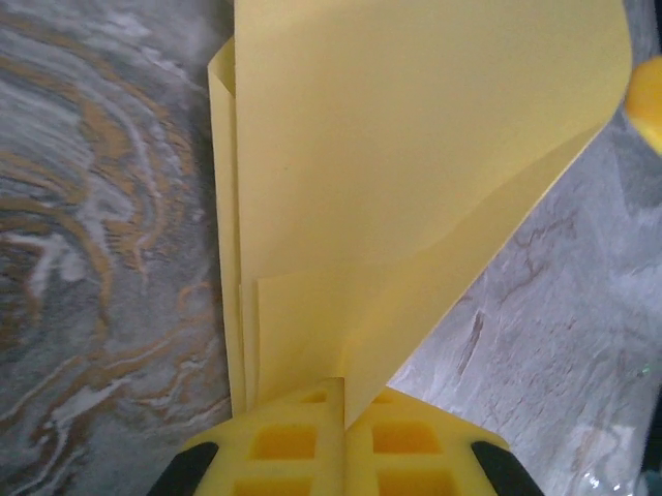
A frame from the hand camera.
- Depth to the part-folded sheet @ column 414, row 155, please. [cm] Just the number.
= 8.9
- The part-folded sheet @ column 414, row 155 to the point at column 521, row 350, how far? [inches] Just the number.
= 4.5
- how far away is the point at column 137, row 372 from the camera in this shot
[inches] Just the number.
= 2.8
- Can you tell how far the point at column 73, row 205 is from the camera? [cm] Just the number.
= 6.5
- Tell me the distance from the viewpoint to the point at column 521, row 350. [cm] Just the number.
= 16.5
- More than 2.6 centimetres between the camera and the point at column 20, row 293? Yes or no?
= yes
